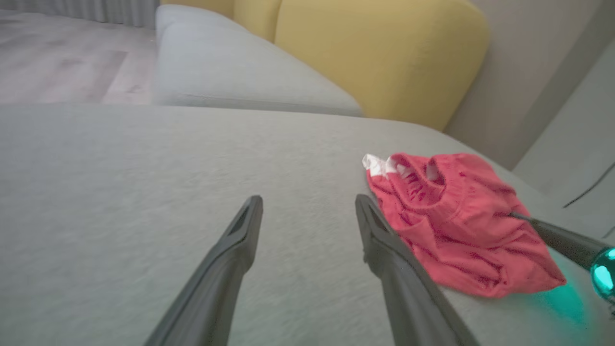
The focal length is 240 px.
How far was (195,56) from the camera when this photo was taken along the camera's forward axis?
0.633m

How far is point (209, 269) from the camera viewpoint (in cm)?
7.0

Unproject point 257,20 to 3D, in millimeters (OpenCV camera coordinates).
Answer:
(-350, -1128, 1592)

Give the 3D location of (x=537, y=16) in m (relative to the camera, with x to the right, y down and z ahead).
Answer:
(0.632, -0.460, 0.599)

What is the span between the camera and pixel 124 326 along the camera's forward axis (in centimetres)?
10.9

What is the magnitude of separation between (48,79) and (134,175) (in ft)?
5.110

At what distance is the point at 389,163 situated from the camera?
0.829ft

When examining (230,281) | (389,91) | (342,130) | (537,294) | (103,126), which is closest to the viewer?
(230,281)

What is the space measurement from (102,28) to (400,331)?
3.312 m

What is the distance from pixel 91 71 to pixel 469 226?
187.1 centimetres

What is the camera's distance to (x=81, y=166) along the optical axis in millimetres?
179

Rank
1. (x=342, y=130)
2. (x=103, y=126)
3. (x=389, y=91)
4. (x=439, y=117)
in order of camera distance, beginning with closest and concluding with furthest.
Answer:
1. (x=103, y=126)
2. (x=342, y=130)
3. (x=389, y=91)
4. (x=439, y=117)

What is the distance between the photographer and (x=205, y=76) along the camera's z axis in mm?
531

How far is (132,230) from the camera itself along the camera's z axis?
146 millimetres

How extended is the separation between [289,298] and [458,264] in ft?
0.448

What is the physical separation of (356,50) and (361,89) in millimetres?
142

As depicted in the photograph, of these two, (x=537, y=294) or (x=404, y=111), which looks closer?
(x=537, y=294)

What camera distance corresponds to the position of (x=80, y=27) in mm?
2048

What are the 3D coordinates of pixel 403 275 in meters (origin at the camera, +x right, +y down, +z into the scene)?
(0.027, 0.026, 0.067)

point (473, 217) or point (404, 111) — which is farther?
point (404, 111)

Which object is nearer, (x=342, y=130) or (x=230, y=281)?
(x=230, y=281)

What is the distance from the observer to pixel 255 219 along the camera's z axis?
9.5cm

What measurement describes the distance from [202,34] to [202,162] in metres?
0.934
